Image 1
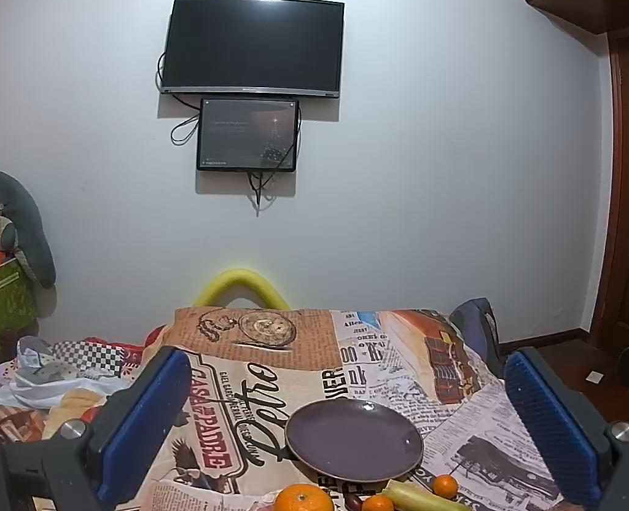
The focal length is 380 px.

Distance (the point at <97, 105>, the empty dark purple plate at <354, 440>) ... 1.58 meters.
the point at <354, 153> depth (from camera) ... 1.56 meters.
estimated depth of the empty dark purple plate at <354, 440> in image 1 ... 0.50 meters.
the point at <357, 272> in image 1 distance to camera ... 1.67 meters.
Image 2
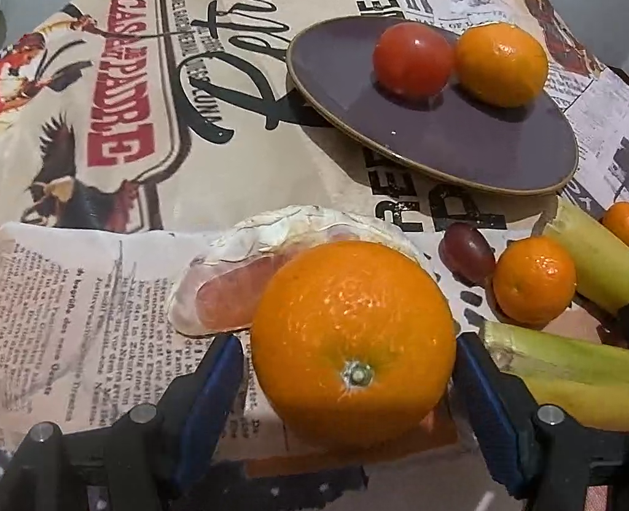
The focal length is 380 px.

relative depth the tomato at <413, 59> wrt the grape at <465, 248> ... 0.03 meters.
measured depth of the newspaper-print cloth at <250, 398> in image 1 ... 0.60 meters.
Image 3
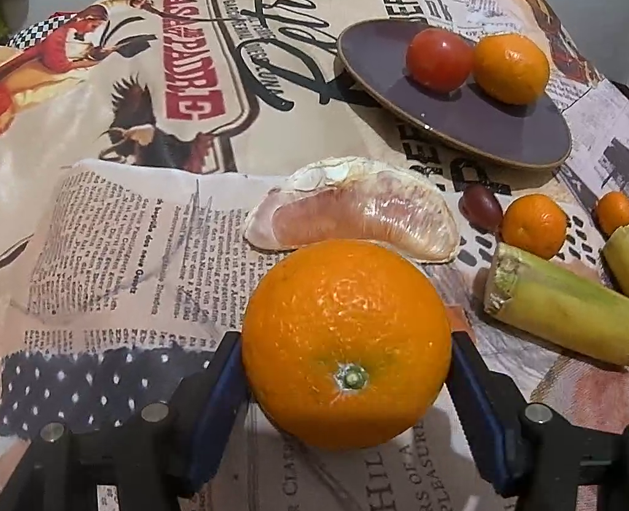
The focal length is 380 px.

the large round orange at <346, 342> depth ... 0.09 meters.
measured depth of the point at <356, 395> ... 0.09 meters.
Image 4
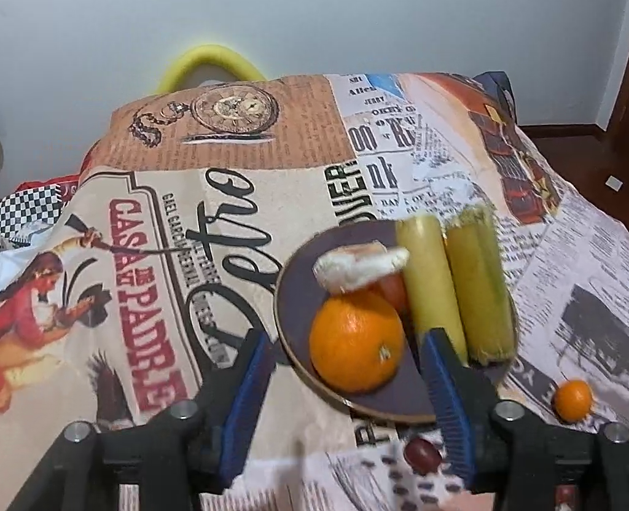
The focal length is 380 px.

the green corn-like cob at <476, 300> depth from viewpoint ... 0.23 meters.
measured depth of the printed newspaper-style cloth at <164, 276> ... 0.33 meters.
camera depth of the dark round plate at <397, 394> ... 0.24 meters.
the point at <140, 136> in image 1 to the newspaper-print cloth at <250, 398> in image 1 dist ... 1.24 meters.
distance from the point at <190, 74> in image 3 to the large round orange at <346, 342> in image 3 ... 0.23 meters.
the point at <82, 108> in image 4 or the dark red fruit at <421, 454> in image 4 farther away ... The point at <82, 108> in image 4.
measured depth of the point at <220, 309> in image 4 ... 0.30 meters.
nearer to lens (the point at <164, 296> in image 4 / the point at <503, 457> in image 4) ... The point at <503, 457> in image 4.
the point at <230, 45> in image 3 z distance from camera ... 0.26 meters.
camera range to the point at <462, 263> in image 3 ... 0.18 meters.
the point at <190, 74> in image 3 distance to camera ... 0.23 meters.
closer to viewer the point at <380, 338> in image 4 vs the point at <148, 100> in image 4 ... The point at <380, 338> in image 4.
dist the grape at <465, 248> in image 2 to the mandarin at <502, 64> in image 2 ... 0.13 meters.
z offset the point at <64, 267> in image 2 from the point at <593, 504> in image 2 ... 0.05 meters.
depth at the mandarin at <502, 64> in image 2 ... 0.19 meters.
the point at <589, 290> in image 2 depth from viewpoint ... 0.15 meters.
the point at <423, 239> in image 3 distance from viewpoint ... 0.18 meters.
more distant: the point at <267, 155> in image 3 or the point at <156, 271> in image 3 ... The point at <267, 155> in image 3.
